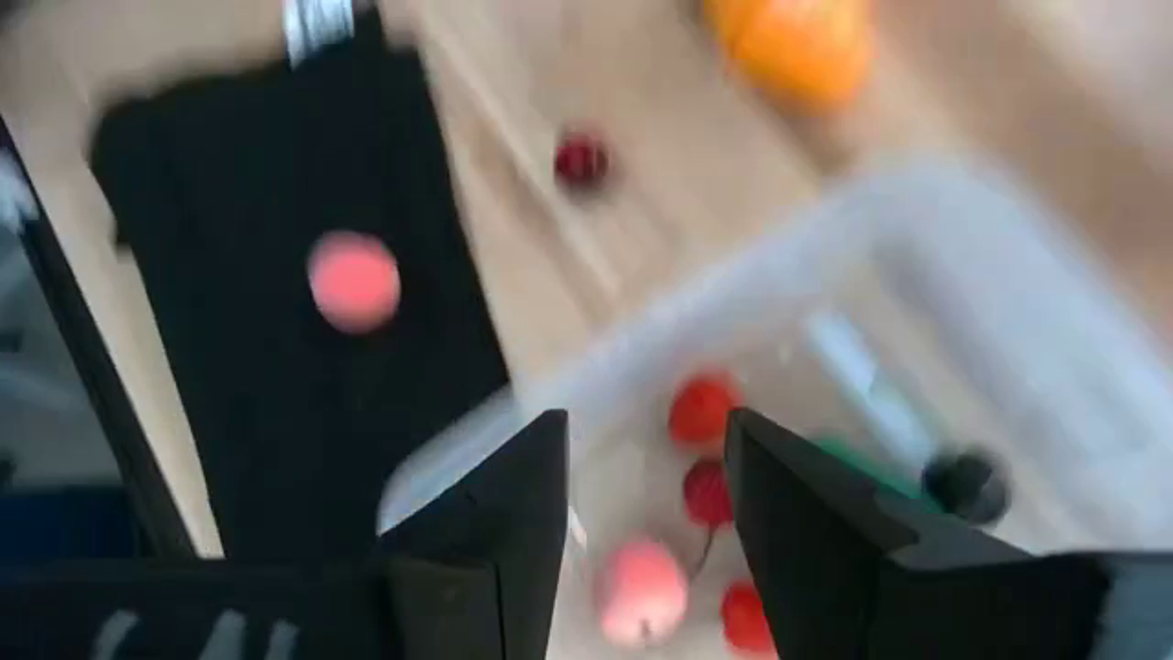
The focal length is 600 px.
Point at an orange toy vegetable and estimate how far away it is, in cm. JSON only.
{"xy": [796, 43], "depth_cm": 20.0}
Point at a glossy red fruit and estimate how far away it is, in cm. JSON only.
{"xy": [706, 492], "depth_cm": 21.0}
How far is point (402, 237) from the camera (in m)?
0.254
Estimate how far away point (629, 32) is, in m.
0.244
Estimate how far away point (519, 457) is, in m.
0.083
